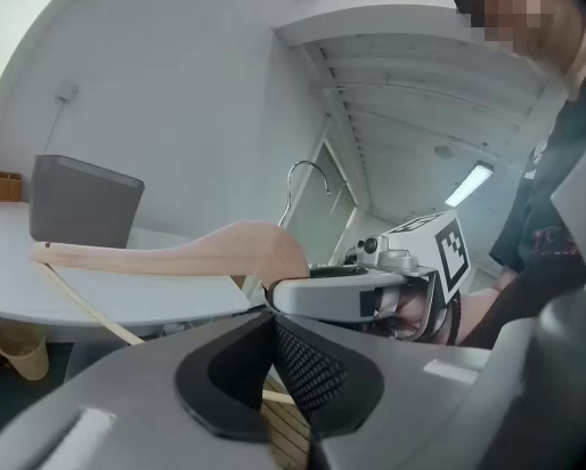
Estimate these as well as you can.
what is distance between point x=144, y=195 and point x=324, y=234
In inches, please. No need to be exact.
~126 inches

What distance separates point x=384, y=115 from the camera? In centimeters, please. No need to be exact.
~177 centimeters

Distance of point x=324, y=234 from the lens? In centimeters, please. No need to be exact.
~358 centimeters

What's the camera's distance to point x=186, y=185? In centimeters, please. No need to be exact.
~94 centimeters

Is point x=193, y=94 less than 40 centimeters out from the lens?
no

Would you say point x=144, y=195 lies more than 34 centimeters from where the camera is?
yes

